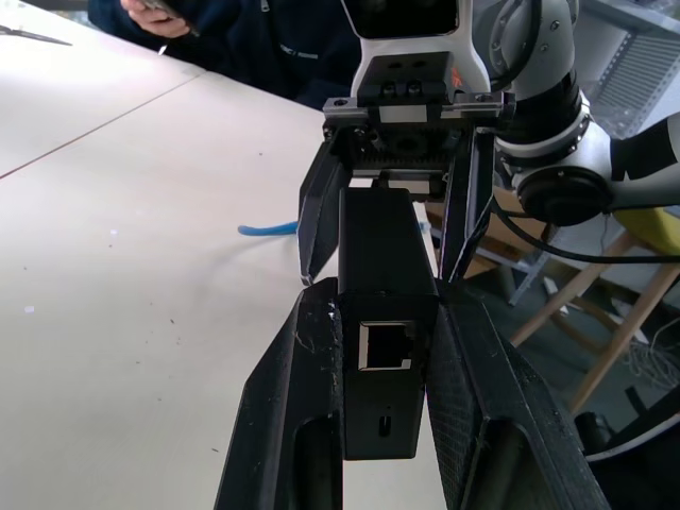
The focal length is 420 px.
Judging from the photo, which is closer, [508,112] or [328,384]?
[328,384]

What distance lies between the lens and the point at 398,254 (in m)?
0.094

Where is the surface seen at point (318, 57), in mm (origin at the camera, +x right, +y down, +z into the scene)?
(-43, -384, 804)

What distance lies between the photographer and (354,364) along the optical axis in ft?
0.285

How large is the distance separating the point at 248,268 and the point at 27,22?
633mm

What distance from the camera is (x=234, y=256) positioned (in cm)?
33.9

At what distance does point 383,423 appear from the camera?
9.5cm

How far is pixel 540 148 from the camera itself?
28.6 centimetres

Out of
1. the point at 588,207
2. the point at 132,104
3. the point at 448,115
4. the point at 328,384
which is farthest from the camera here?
the point at 132,104

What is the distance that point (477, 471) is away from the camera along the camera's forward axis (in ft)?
0.209

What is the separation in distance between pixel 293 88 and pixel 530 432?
2.831ft

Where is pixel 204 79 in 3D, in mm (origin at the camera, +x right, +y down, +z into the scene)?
(-229, -300, 701)

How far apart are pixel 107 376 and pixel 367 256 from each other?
0.634 ft

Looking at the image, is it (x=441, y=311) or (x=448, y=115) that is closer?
(x=441, y=311)

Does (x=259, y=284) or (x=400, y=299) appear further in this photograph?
(x=259, y=284)

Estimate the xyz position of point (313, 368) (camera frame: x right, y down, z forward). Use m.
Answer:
(-0.004, 0.017, 0.065)

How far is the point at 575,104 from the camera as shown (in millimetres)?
268

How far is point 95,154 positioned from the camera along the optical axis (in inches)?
15.62

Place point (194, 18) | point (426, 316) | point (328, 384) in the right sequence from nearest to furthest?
point (328, 384) → point (426, 316) → point (194, 18)

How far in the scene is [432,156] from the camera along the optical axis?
16.8cm

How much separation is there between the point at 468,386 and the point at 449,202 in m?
0.083

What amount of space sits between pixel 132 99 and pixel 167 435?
468mm

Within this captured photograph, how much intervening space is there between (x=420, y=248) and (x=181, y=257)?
0.855ft
